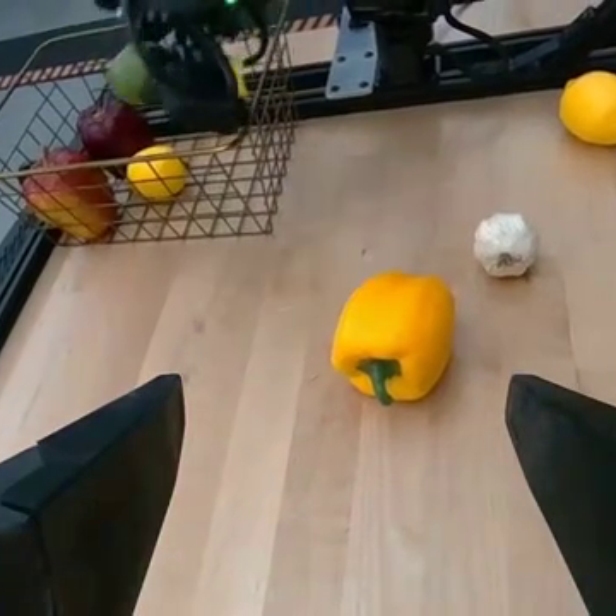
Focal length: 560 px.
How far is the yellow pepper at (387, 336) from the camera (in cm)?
35.6
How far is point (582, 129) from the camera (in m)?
0.46
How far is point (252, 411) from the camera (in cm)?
41.2
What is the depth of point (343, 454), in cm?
37.4
